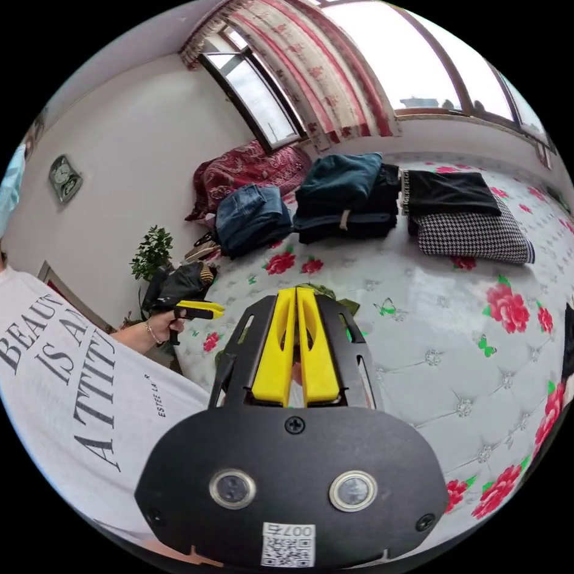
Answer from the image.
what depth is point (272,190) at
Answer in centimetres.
About 78.8 cm
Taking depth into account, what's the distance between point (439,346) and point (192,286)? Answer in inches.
About 37.5 in
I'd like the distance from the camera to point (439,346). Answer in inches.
About 9.5 in
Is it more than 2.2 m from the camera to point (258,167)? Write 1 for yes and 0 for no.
0
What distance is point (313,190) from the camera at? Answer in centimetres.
About 49.8 cm
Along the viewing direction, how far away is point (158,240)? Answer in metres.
About 0.968 m
